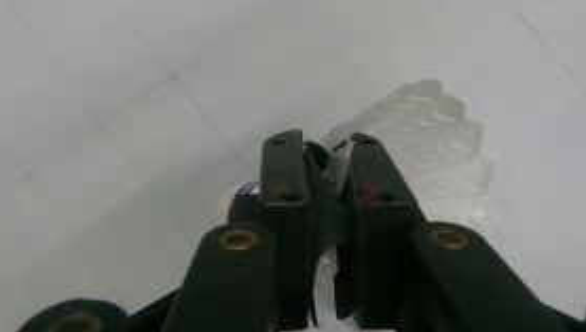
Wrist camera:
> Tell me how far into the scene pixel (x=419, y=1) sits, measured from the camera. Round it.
18 cm
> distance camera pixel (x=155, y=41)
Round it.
17 cm
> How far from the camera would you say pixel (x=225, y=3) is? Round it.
18 cm
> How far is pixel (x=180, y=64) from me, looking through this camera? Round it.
17 cm
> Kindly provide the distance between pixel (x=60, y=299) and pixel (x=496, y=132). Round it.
17 cm
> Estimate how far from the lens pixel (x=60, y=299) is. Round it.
15 cm
